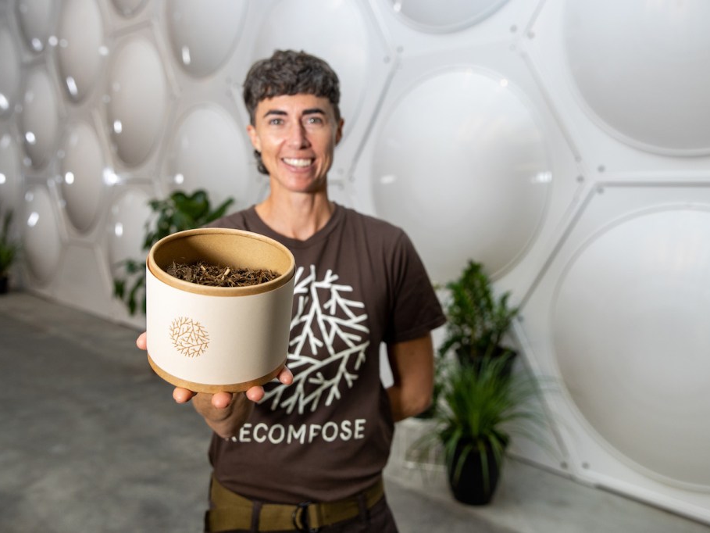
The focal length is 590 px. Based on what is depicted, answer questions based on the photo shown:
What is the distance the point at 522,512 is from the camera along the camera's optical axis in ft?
7.35

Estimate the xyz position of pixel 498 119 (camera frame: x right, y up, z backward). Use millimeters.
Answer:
(585, 600, -2412)

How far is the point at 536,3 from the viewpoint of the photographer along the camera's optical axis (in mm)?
2314

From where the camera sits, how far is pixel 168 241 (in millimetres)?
652

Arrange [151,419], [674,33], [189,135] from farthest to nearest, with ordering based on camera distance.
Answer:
1. [189,135]
2. [151,419]
3. [674,33]

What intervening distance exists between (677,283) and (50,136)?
522 centimetres

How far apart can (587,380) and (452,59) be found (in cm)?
146

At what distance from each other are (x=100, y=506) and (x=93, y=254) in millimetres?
3098

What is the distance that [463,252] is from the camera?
259cm

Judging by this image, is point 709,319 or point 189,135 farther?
point 189,135

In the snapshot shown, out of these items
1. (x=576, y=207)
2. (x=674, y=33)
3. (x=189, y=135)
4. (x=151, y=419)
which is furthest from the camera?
(x=189, y=135)

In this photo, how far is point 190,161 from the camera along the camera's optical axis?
3865 mm

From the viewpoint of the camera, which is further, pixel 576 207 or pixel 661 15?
pixel 576 207

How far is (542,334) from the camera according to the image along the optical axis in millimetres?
2481

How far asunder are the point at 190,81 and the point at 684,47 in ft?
9.74

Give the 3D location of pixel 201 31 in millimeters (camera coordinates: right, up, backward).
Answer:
(-958, 1461, -3656)

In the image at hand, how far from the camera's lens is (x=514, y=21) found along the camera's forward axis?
239cm

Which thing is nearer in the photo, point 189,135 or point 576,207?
point 576,207

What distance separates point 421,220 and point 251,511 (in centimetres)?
187

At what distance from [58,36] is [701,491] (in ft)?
18.1

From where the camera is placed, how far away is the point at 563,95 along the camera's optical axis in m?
2.30

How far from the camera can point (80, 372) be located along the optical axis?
12.1 ft

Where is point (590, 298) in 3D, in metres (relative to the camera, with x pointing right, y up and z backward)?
(0.90, -0.12, -2.28)
